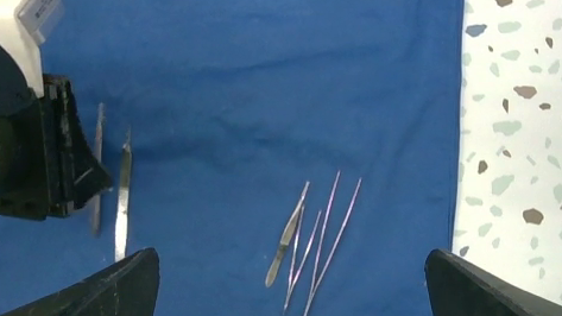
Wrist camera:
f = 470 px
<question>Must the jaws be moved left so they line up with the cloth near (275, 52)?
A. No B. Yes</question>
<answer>B. Yes</answer>
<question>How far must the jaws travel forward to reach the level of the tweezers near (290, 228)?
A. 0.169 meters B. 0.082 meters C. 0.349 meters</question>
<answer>A. 0.169 meters</answer>
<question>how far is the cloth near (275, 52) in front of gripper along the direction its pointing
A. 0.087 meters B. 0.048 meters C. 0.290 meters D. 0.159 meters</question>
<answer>C. 0.290 meters</answer>
